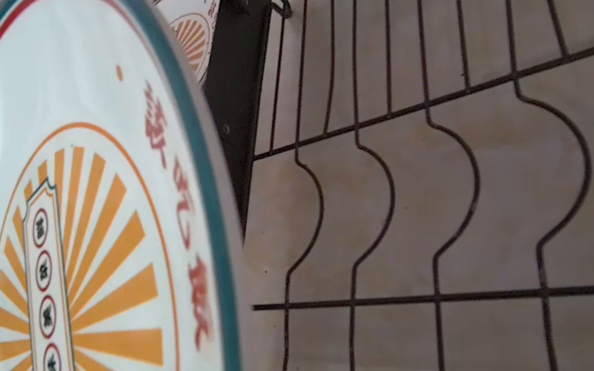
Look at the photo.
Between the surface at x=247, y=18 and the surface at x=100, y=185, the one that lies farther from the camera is the surface at x=247, y=18.
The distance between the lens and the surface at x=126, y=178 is 10.8 centimetres.
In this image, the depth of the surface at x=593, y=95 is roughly 23.5 centimetres.
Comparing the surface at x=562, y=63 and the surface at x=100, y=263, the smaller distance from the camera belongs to the surface at x=100, y=263.
